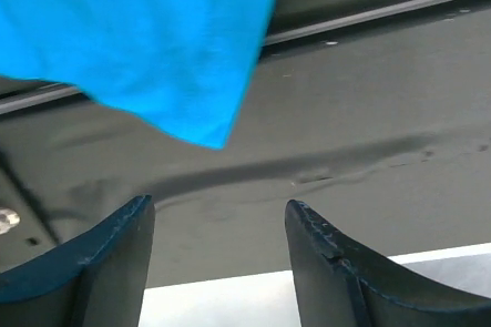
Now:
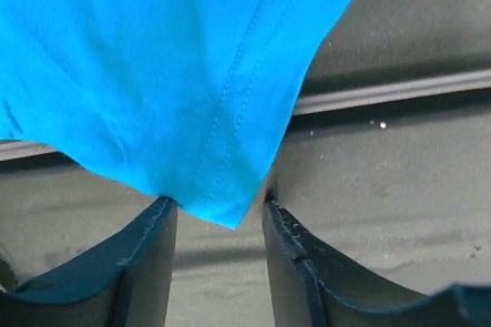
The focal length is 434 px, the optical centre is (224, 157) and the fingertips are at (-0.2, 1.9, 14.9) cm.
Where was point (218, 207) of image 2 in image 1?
[205, 129]
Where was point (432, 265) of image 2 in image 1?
[393, 173]
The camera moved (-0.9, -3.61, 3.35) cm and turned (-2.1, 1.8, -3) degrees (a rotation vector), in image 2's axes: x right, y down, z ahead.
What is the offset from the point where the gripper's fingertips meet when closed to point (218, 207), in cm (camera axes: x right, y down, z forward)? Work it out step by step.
Match in image 1: (205, 129)
Lens distortion: small
Corrected for the turn = (205, 129) rotated by (2.1, -1.8, 3) degrees = (193, 112)
Disparity in y = 112 - 207 = -95 px
Pixels from centre = 112 - 157 = -45 px
Depth = (focal length × move down - pixels from centre × move ahead) / disparity = (434 × (-3.61) - (-45) × 3.35) / (-95) = (-1566.74 - (-150.75)) / (-95) = -1415.99 / (-95) = 14.9 cm
Right of the camera = (x - centre x) × depth / focal length = (218 - 224) × 14.9 / 434 = -0.2 cm
Down from the camera = (y - centre y) × depth / focal length = (207 - 157) × 14.9 / 434 = 1.7 cm
From the fingertips = (right, down, depth) - fingertips = (-0.2, 1.7, 14.9) - (-0.2, 1.9, 14.9) = (0.0, -0.2, 0.0) cm
Would the fingertips close on that exact spot? yes
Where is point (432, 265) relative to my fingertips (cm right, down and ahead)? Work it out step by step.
Match in image 1: (393, 173)
Lens distortion: small
Corrected for the turn = (393, 173) rotated by (2.1, -1.8, 3) degrees = (377, 165)
Disparity in y = 165 - 265 = -100 px
Pixels from centre = 165 - 157 = 8 px
Depth = (focal length × move down - pixels from centre × move ahead) / disparity = (434 × (-3.61) - 8 × 3.35) / (-100) = (-1566.74 - 26.8) / (-100) = -1593.54 / (-100) = 15.9 cm
Right of the camera = (x - centre x) × depth / focal length = (432 - 224) × 15.9 / 434 = 7.6 cm
Down from the camera = (y - centre y) × depth / focal length = (265 - 157) × 15.9 / 434 = 4.0 cm
From the fingertips = (right, down, depth) - fingertips = (7.6, 4.0, 15.9) - (-0.2, 1.9, 14.9) = (7.8, 2.1, 1.0) cm
Would the fingertips close on that exact spot? no
